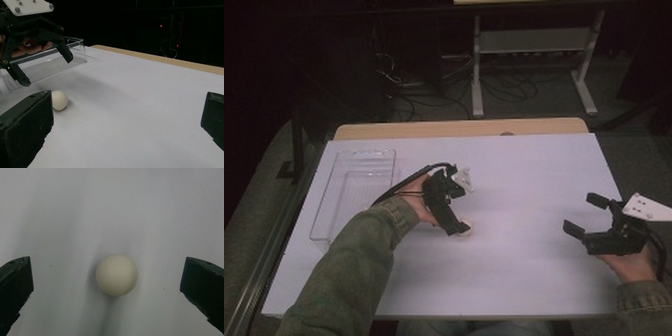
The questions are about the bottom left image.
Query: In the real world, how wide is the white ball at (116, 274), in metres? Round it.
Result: roughly 0.04 metres
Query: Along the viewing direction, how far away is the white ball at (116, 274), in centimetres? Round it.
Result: Depth: 13 centimetres.
